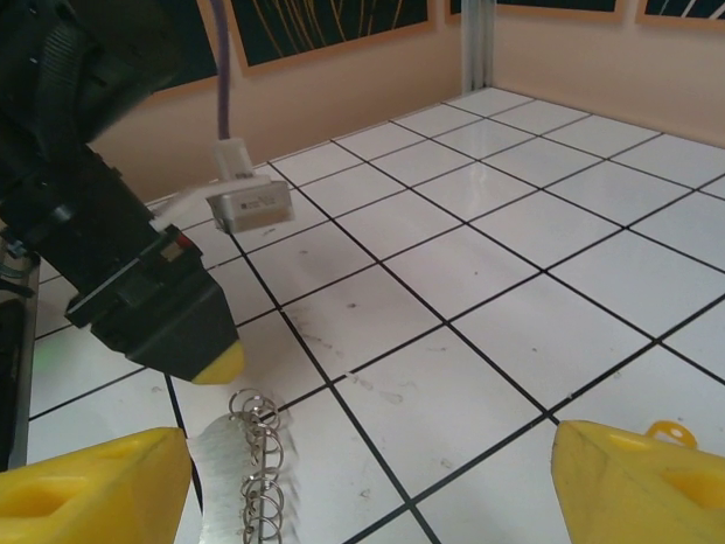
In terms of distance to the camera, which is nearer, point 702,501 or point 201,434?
point 702,501

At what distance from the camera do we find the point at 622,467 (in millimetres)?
69

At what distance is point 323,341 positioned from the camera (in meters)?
0.352

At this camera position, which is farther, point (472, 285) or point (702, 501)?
point (472, 285)

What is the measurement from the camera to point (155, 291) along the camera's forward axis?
22.5 cm

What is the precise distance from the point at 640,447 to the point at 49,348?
446 millimetres

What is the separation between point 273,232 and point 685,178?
42.5 cm

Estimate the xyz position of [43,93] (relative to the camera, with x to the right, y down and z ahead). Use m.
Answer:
(-0.122, -0.068, 0.175)

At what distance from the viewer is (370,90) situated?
0.749m

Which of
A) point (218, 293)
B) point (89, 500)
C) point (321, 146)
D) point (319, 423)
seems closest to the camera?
point (89, 500)

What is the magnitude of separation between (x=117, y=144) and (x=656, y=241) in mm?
631

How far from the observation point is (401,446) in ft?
0.897

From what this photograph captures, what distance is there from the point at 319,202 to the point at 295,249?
92 millimetres

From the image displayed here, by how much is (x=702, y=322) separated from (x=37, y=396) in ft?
1.598

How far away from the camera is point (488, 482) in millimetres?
249

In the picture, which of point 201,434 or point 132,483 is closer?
point 132,483

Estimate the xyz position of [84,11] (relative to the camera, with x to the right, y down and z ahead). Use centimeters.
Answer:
(-10.1, -9.5, 16.7)

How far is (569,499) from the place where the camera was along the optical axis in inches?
3.38

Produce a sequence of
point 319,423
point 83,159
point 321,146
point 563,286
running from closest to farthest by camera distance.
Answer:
point 83,159 → point 319,423 → point 563,286 → point 321,146

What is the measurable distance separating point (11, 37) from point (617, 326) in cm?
36.7

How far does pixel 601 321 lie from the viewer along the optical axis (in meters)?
0.330

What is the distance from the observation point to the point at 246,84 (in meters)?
0.655

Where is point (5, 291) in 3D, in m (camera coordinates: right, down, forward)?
(-0.355, 0.019, 0.450)
